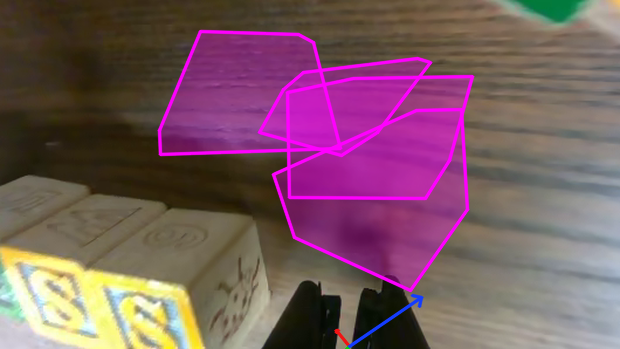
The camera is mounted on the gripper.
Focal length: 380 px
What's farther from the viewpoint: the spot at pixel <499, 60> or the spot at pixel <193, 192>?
The spot at pixel <193, 192>.
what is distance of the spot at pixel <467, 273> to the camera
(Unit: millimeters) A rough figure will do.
90 mm.
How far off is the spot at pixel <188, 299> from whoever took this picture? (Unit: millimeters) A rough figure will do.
83 mm.
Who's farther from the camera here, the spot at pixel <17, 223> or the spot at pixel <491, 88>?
The spot at pixel <17, 223>.
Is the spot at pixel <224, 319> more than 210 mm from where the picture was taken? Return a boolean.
False
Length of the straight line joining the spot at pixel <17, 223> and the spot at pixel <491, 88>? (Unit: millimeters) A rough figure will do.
125 mm.
